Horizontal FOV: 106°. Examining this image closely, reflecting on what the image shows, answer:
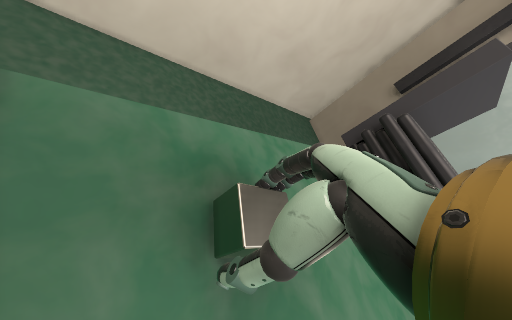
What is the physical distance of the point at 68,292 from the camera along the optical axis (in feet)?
0.320

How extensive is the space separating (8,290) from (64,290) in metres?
0.019

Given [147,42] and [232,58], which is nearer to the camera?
[147,42]

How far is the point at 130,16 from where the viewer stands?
1.098 meters

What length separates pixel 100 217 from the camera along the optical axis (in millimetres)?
120

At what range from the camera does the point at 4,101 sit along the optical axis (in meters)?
0.118

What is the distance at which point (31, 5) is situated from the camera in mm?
940

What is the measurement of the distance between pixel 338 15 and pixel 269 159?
1683 millimetres

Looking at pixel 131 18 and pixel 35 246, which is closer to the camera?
pixel 35 246

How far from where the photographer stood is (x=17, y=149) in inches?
4.39

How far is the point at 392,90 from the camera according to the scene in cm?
186.6

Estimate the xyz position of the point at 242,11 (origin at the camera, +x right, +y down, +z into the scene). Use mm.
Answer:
(-85, -940, 1232)

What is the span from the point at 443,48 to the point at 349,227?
2.382 m

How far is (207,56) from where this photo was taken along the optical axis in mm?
1431

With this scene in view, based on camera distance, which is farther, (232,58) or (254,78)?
(254,78)

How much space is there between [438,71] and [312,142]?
3.940 ft

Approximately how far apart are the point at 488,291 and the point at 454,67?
0.519m

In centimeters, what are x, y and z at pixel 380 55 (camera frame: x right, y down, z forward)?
(122.2, -102.6, 190.9)

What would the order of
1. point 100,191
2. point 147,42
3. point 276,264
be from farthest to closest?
1. point 147,42
2. point 100,191
3. point 276,264

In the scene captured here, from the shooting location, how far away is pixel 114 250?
0.381ft

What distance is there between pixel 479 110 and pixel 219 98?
4.553ft

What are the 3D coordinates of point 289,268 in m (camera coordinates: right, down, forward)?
(0.014, 0.045, 0.081)

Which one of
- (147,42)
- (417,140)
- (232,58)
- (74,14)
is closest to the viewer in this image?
(417,140)
